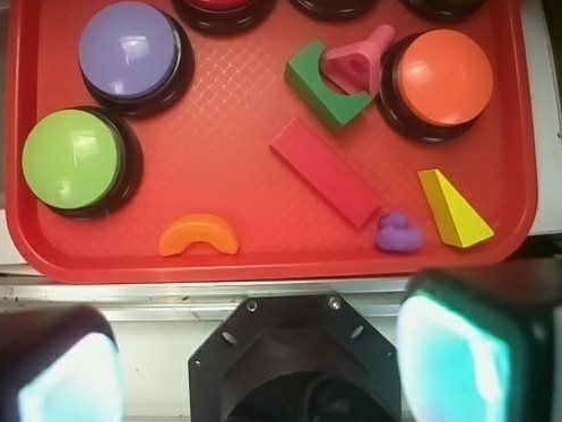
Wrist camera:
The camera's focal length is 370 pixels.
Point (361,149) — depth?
Estimated at 29.5 cm.
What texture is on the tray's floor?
A fine embossed crosshatch pattern
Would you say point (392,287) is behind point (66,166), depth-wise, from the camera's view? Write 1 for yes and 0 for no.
1
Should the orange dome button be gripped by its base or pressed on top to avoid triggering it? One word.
Base
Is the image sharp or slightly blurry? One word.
Blurry
